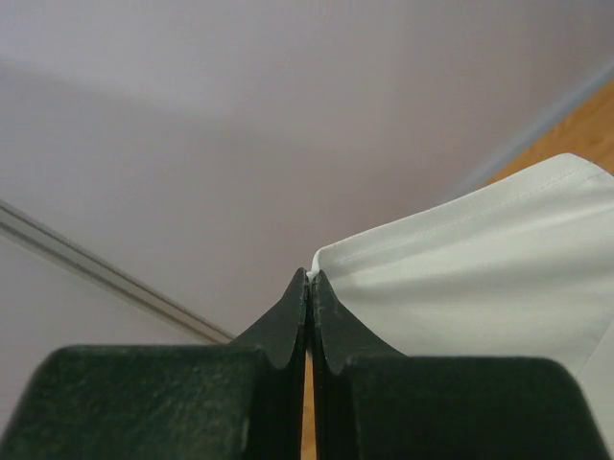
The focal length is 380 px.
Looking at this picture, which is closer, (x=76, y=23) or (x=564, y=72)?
(x=76, y=23)

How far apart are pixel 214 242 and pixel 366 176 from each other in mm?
288

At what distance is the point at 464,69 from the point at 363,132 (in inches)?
7.75

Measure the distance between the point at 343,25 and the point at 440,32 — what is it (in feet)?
0.520

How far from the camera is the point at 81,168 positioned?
517mm

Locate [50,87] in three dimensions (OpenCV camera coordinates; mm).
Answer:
(-326, -180, 458)

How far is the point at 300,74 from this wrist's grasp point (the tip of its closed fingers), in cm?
46.6

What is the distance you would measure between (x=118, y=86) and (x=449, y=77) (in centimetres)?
49.7

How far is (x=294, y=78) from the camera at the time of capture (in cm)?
54.1

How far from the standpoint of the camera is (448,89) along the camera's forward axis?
24.43 inches

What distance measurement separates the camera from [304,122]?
22.83 inches

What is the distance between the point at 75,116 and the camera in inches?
18.98

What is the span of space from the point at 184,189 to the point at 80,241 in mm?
179

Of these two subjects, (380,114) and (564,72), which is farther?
(564,72)

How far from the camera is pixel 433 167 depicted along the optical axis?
69.1 centimetres

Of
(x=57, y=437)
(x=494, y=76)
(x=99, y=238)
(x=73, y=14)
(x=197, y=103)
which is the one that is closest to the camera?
(x=57, y=437)

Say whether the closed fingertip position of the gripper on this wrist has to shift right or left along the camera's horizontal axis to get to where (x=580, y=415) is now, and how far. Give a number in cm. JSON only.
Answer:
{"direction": "right", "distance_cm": 2.3}

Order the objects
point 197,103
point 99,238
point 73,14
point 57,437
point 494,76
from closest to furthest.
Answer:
point 57,437
point 73,14
point 197,103
point 99,238
point 494,76

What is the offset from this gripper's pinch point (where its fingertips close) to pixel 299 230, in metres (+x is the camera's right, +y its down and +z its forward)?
(-0.024, -0.024, 0.531)

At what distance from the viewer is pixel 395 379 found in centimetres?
3.2

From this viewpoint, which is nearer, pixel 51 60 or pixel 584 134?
pixel 51 60

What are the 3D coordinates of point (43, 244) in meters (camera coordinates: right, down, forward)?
(-0.391, 0.018, 0.536)

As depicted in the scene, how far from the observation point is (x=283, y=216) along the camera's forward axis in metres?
0.655

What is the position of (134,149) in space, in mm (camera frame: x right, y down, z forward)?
(-253, -119, 526)

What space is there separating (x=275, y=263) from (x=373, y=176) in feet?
0.784

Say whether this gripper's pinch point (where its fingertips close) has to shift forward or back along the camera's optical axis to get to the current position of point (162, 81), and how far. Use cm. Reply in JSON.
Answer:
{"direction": "forward", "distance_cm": 34.5}

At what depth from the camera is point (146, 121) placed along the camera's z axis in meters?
0.512
